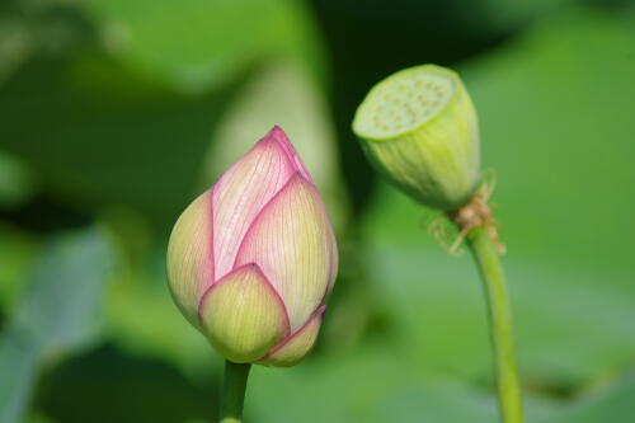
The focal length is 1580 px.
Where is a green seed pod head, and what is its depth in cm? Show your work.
Pixel: (423, 135)
Edge pixels: (391, 75), (459, 206)
Span in the image = sqrt((459 - 391)**2 + (206 - 75)**2) = 148 px
Physical span ~ 6.3 cm
Distance from the camera = focal length * physical span / span in the image = 1580 * 6.3 / 148 = 67.3 cm
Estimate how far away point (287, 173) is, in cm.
61.4
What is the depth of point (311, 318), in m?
0.624
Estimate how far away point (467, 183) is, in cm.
68.7
